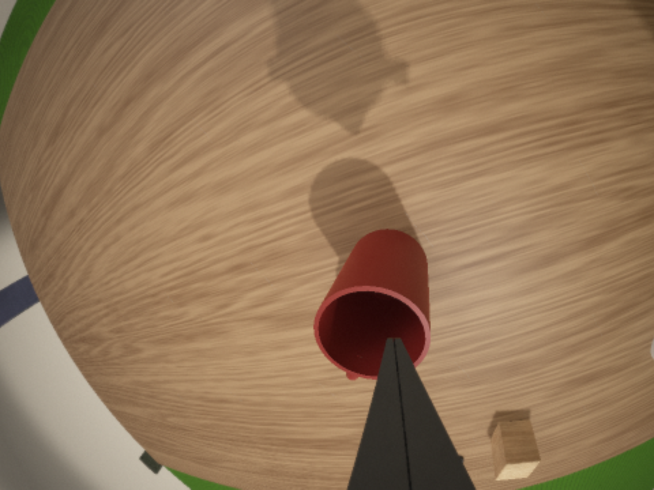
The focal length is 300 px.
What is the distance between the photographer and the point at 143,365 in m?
0.465

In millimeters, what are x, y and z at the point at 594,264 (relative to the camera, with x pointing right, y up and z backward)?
(246, -19, -199)

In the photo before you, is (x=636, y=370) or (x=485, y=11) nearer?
(x=485, y=11)

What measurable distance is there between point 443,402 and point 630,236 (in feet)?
0.899

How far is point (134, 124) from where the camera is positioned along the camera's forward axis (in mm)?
291

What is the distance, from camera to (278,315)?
0.315m

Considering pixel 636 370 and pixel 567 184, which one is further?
pixel 636 370

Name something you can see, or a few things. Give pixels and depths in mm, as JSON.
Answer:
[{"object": "mug", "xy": [375, 313], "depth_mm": 245}, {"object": "block", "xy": [514, 449], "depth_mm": 243}]

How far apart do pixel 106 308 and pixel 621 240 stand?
2.406 ft

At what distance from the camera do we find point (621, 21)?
114 mm

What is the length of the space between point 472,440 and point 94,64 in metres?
0.737

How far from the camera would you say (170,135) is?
0.280 m

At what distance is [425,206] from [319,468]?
1.569ft

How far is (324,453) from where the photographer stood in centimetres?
40.0

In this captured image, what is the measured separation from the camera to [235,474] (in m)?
0.551

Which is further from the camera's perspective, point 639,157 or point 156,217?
point 156,217

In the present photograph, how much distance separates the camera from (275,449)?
43.6 cm

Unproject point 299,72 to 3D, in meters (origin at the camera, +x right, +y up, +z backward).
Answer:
(-0.027, 0.144, -0.224)
